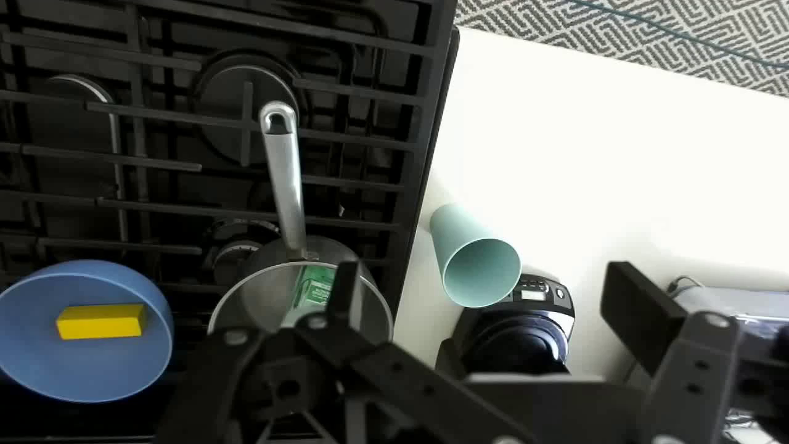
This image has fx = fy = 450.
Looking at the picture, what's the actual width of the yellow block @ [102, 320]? About 0.038 m across.
